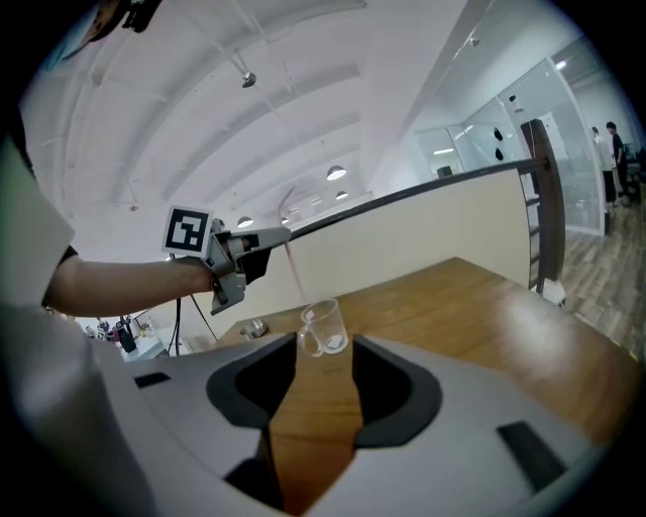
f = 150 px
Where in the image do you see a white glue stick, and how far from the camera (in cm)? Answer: white glue stick not visible
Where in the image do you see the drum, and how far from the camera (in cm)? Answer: not in the image
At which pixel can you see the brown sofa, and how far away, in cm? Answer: not in frame
